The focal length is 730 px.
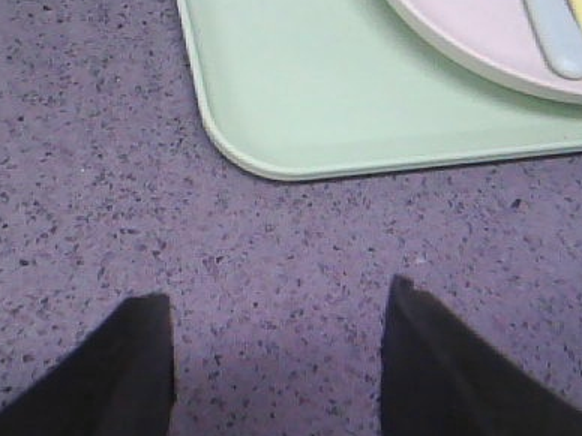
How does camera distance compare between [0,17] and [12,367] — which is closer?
[12,367]

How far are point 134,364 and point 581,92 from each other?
256 millimetres

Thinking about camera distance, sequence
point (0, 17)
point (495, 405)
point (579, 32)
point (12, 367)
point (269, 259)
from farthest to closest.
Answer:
1. point (579, 32)
2. point (0, 17)
3. point (269, 259)
4. point (12, 367)
5. point (495, 405)

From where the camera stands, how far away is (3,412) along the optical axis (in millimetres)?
81

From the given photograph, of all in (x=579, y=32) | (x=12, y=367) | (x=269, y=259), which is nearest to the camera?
(x=12, y=367)

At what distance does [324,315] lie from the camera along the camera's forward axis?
265 millimetres

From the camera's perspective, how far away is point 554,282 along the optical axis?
0.289 m

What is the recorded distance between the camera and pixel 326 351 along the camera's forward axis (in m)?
0.260

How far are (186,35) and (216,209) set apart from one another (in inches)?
2.94

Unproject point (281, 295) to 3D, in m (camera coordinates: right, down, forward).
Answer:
(-0.004, 0.028, 0.266)

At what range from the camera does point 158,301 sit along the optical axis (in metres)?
0.113

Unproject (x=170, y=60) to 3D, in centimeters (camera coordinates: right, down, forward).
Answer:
(-5.1, -6.6, 30.4)

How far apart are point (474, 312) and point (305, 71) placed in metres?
0.122

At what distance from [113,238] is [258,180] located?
6.0cm

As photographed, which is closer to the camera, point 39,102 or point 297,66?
point 39,102

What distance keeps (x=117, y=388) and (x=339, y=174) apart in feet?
0.662

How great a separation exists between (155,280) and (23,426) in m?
0.181

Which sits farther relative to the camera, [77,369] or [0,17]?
[0,17]

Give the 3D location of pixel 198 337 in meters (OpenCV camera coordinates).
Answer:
(-0.031, 0.041, 0.252)

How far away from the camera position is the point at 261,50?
315 millimetres

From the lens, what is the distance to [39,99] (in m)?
0.283

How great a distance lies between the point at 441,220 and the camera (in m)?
0.293

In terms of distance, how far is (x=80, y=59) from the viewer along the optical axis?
0.296 metres
